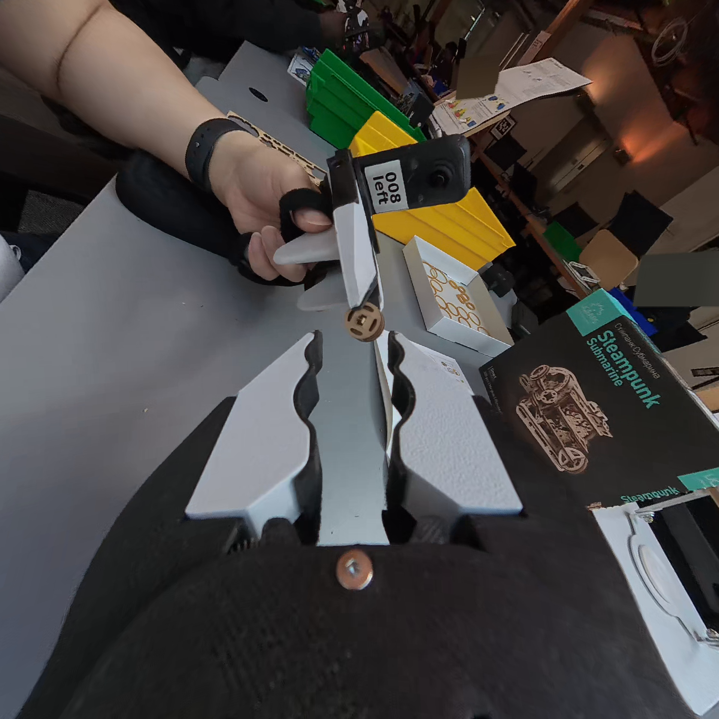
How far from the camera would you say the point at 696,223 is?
12.196ft

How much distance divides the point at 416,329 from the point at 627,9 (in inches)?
271.20

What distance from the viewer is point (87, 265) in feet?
0.676

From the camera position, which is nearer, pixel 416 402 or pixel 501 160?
pixel 416 402

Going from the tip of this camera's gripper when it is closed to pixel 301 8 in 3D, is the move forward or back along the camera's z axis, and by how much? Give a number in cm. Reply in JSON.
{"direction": "forward", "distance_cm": 58.4}

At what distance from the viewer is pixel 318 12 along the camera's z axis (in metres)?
0.776

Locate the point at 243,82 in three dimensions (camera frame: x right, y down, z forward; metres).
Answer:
(-0.212, -0.505, 0.549)

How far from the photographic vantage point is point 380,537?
0.714 feet

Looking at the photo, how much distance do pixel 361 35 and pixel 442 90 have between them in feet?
13.321

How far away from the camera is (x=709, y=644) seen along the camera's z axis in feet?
1.155

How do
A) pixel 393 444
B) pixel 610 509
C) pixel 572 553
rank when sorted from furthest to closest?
pixel 610 509 → pixel 393 444 → pixel 572 553

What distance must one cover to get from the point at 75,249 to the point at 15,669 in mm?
223

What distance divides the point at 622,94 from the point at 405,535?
6.831m

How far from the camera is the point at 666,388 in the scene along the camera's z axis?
0.262m

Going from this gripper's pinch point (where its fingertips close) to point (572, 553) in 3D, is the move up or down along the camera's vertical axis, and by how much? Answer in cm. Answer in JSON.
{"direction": "down", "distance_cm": 4.9}

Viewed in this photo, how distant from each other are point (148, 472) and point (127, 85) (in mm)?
309

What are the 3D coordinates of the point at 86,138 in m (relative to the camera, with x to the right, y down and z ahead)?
(-0.955, -0.773, 1.054)

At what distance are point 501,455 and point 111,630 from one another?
0.081 metres

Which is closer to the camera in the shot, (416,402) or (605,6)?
(416,402)

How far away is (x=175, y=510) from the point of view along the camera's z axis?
0.206 feet

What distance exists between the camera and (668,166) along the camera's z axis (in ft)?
13.952

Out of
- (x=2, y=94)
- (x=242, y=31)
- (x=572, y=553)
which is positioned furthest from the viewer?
(x=2, y=94)

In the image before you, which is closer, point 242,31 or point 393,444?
point 393,444

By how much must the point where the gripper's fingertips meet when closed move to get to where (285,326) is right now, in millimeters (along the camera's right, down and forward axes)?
(-66, -17, 123)

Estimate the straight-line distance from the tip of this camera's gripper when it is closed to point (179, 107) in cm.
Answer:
26.0

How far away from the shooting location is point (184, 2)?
676mm

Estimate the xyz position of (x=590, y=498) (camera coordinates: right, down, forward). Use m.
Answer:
(0.222, 0.134, 0.290)
